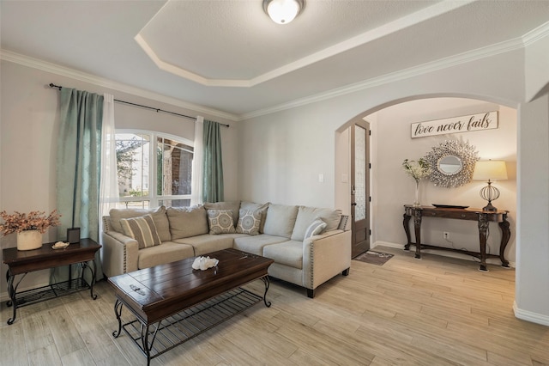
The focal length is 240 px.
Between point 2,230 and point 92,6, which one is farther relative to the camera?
point 2,230

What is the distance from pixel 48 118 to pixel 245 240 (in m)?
2.75

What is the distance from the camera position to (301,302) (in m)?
2.61

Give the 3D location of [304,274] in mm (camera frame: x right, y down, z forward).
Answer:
(333, 1027, 2748)

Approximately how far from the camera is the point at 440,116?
14.2 feet

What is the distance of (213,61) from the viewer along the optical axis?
9.26 ft

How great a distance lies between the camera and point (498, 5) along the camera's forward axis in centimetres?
182

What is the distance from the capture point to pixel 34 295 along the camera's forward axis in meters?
2.63

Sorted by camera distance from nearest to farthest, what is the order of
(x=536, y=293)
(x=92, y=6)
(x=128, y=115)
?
(x=92, y=6)
(x=536, y=293)
(x=128, y=115)

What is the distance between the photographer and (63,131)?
2.81 metres

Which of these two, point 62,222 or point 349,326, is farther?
point 62,222

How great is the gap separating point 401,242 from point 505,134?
2.40 meters

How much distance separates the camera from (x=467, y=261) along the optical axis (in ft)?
13.1

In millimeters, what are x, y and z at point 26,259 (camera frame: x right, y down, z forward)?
(-2273, 695, 2236)

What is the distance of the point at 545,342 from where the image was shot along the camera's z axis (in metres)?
1.94

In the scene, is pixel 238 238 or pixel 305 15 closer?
pixel 305 15

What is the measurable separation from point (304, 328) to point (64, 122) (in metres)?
3.39

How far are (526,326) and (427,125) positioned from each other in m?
3.29

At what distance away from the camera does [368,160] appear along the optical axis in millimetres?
4738

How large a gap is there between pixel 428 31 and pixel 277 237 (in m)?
2.87

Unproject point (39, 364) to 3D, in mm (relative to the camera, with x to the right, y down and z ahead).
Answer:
(-1625, 1256, 1692)

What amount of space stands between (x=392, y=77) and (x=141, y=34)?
2774 millimetres

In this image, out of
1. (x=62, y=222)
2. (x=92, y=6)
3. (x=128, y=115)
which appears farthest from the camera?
(x=128, y=115)
